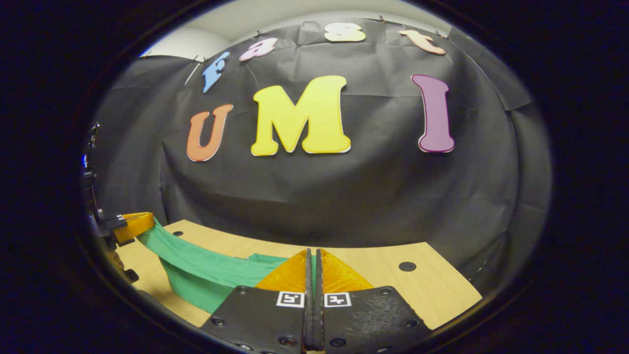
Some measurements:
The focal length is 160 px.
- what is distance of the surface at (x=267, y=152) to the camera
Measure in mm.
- roughly 513 mm
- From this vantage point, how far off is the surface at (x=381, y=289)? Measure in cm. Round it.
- roughly 6 cm
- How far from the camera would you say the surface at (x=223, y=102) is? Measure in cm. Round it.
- roughly 56 cm
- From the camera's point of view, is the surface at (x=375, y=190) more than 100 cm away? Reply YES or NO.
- NO
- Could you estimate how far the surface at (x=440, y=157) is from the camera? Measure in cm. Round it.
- roughly 37 cm
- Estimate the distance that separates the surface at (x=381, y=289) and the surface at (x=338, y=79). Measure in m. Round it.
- roughly 0.60 m
